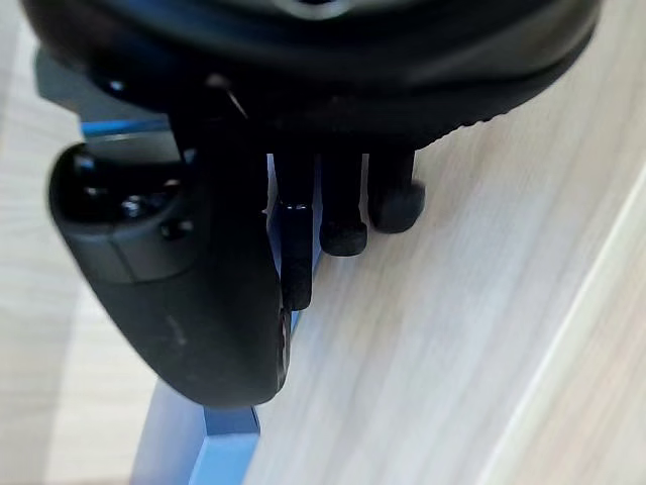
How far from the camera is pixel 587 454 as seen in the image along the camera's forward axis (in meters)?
0.112

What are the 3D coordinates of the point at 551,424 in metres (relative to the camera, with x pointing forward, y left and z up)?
(0.096, -0.071, -0.057)

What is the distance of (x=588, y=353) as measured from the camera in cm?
9.1

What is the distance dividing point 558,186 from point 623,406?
3.63 inches

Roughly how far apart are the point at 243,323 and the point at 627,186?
0.331 ft

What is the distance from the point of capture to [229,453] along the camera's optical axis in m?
0.197

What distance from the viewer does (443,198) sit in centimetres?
11.2

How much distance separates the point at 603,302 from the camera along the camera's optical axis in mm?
85

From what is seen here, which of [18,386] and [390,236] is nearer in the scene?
[390,236]

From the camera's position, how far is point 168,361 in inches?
2.80

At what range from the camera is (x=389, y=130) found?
0.061 m

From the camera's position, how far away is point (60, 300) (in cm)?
33.5

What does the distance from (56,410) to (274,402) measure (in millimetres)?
353

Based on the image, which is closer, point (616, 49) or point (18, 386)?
point (616, 49)

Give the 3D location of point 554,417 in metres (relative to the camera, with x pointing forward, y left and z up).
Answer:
(0.095, -0.071, -0.054)

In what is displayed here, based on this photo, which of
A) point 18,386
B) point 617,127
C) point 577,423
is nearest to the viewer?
point 617,127

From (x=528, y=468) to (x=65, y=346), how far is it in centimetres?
44.7

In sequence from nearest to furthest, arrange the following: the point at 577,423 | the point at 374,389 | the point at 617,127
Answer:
the point at 617,127 → the point at 577,423 → the point at 374,389

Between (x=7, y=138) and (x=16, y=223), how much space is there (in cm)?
8.2

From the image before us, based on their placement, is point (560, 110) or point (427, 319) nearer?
point (560, 110)

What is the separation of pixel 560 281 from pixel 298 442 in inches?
6.01

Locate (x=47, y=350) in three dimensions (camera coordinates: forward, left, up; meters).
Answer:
(0.341, 0.318, -0.119)

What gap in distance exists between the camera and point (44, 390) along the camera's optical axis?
0.349 meters
